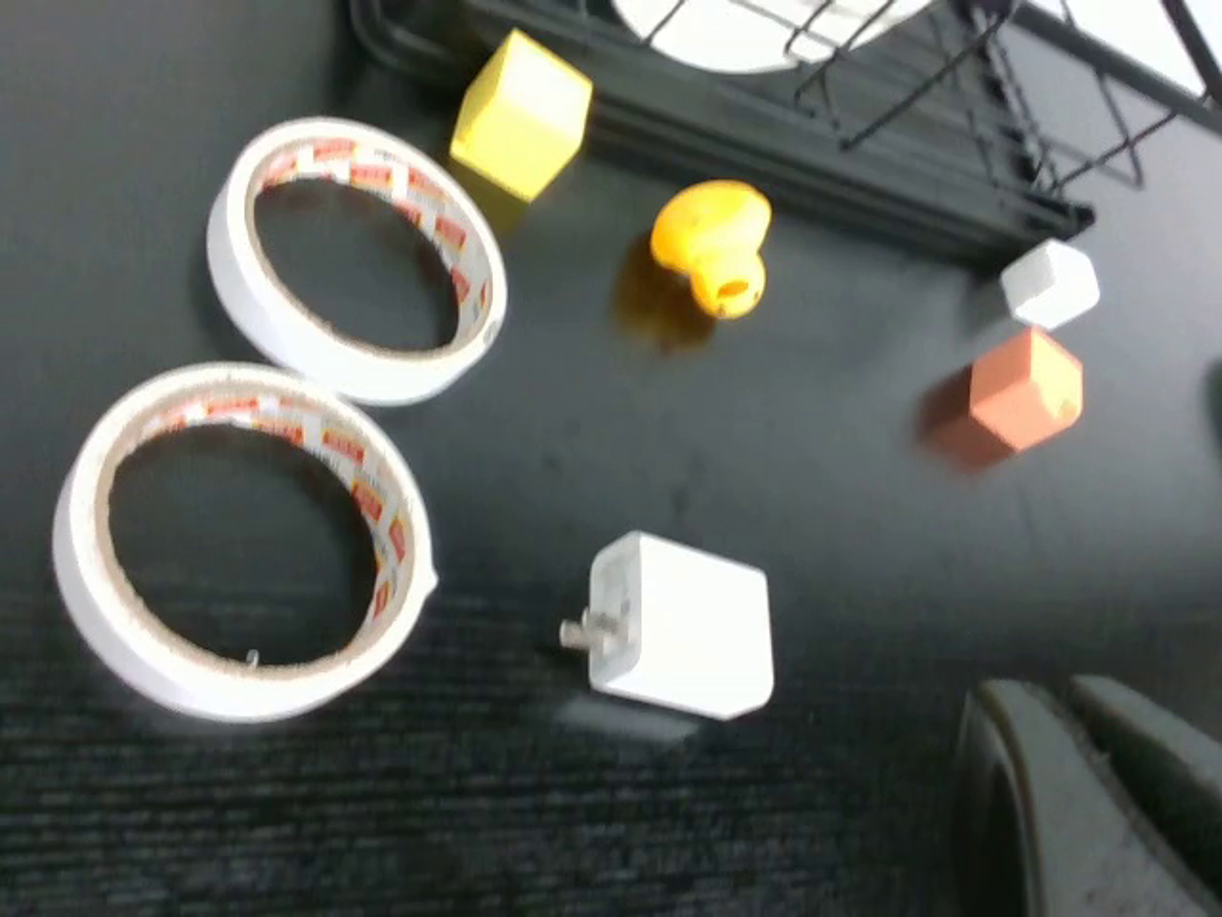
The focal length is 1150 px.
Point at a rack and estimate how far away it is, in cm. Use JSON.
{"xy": [860, 134], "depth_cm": 56.0}
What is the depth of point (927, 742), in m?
0.449
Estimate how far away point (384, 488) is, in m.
0.336
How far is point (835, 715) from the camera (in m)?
0.426
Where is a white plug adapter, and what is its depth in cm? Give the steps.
Position in the image: (680, 627)
Opposite edges: (589, 604), (773, 650)
Apparent size = √((773 - 589)² + (650 - 604)²) = 190 px
Physical size ≈ 6.1 cm
Depth = focal length × physical size / apparent size = 1150 × 6.1 / 190 = 36.9 cm
